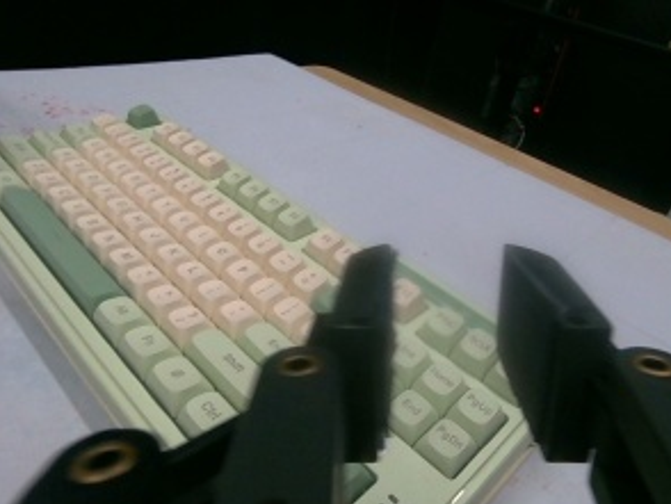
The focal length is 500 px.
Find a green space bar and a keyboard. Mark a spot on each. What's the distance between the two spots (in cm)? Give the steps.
Green space bar: pixel (87, 281), depth ~ 22.6 cm
Keyboard: pixel (174, 265), depth ~ 24.3 cm
Offset in the image plane ~ 3.3 cm
Depth offset = 24.3 - 22.6 = 1.7 cm
Straight-line distance = sqrt(offset in the image plane**2 + depth offset**2) = sqrt(3.3**2 + 1.7**2) = 3.7 cm
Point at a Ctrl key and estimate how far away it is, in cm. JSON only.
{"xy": [197, 411], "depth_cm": 18.0}
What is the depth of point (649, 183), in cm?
168.1
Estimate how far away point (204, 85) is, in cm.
53.8
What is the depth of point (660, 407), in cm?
6.2
